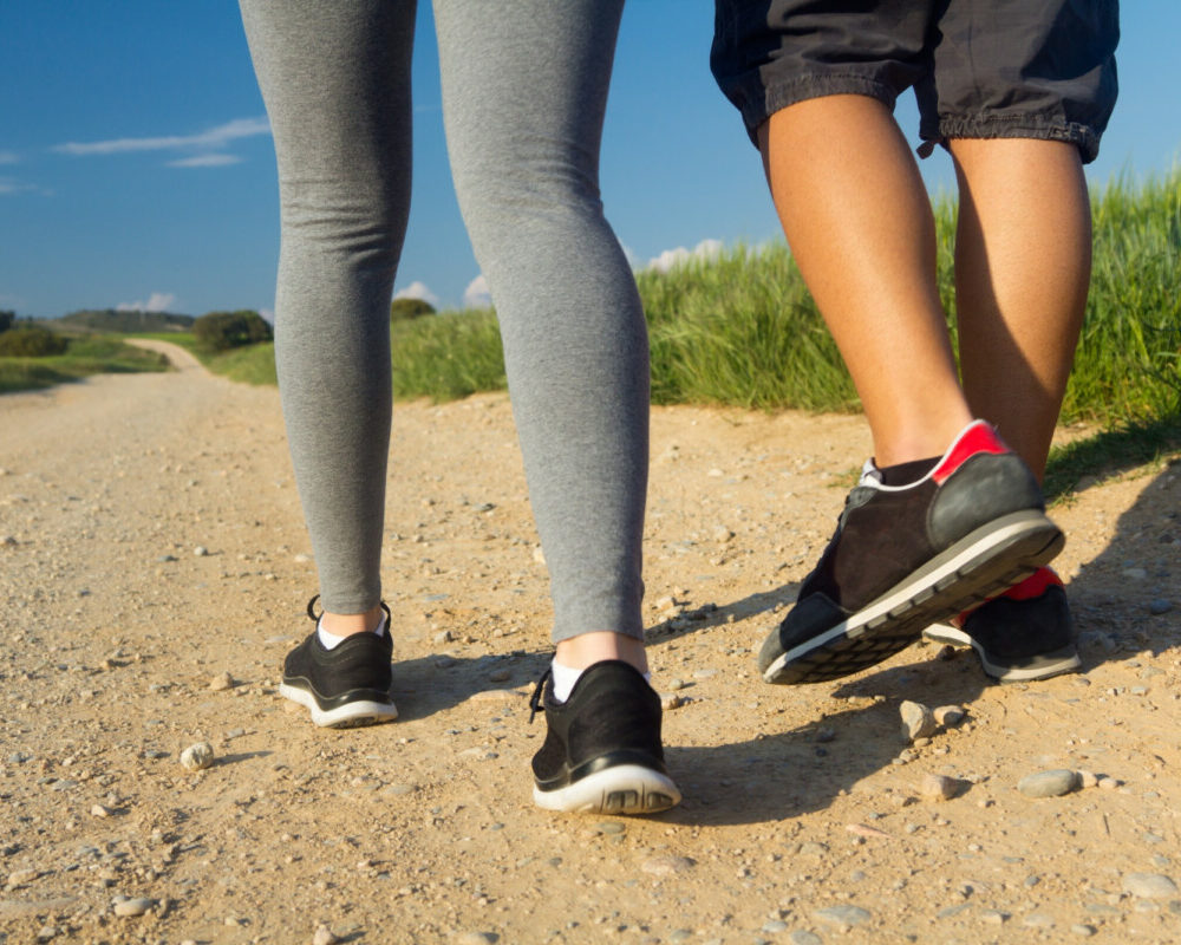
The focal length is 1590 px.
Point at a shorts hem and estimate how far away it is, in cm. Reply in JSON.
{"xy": [1013, 131], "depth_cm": 140.3}
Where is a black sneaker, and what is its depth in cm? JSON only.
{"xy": [914, 560], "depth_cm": 124.6}
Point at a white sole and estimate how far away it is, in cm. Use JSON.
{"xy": [933, 582], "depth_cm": 122.9}
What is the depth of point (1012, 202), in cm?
142.0
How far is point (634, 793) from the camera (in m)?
1.114
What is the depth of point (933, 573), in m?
1.232
